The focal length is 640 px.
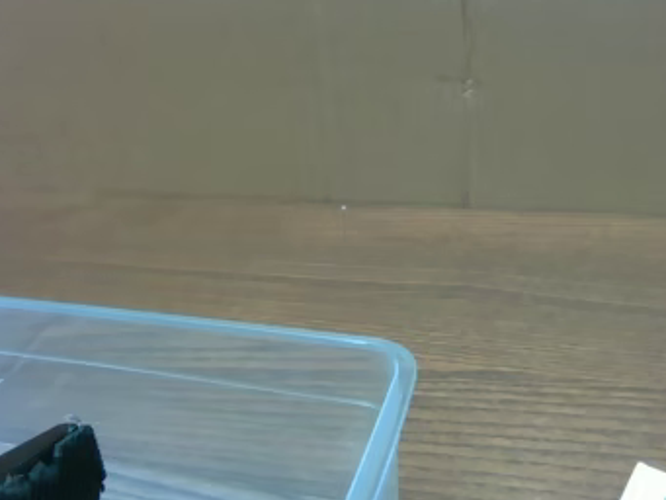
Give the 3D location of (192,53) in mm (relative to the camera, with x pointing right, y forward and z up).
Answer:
(-142, 658, 202)

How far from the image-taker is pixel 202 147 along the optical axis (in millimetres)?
707

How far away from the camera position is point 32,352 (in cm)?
35.8

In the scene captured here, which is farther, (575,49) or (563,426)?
(575,49)

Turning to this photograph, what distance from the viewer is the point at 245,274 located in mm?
558

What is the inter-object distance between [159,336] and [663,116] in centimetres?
46.1

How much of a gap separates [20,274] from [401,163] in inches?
14.62

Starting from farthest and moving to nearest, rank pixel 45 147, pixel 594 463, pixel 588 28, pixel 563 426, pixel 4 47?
pixel 45 147 > pixel 4 47 > pixel 588 28 > pixel 563 426 > pixel 594 463

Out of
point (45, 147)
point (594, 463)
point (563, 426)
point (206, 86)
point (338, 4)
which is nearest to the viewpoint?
point (594, 463)

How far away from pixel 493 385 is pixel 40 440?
0.337 m

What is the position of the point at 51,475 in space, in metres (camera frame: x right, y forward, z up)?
(-0.037, 0.089, -0.030)

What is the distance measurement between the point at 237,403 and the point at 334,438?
52 millimetres

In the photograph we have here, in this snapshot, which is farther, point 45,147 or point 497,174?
point 45,147

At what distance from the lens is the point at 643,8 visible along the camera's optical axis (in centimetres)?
49.9

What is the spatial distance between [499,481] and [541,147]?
354 millimetres

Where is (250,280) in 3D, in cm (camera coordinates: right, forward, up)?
(-6.7, 54.6, -2.5)

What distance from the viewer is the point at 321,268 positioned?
55.4 cm

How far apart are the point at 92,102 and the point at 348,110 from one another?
300mm

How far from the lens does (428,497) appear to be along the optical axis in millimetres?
322

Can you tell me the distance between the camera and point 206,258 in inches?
23.39

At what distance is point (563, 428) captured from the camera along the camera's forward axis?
0.351m

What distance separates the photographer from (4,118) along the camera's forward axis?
780 mm

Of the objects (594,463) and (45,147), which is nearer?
(594,463)
